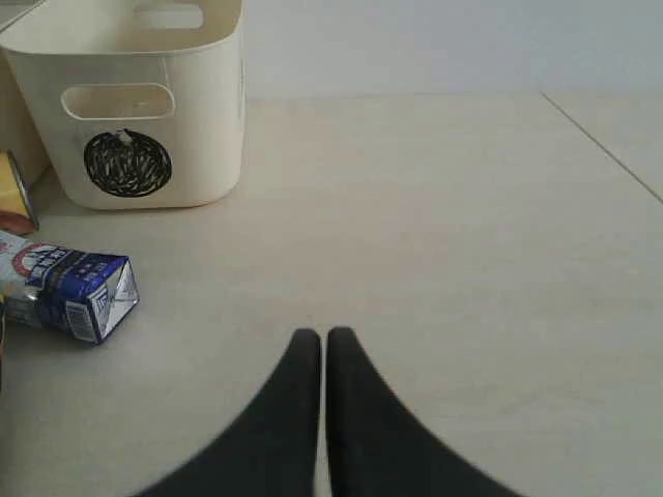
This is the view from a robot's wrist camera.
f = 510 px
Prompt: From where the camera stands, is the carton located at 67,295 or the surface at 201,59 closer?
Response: carton located at 67,295

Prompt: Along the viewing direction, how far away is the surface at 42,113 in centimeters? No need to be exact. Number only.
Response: 40

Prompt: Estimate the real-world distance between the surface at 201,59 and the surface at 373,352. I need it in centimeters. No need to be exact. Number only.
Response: 25

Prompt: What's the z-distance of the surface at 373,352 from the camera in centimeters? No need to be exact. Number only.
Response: 33

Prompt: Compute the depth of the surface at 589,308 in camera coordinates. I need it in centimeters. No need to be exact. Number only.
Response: 37

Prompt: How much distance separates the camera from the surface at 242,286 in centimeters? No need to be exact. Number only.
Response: 38

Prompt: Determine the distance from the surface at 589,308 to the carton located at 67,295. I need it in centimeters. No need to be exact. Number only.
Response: 35

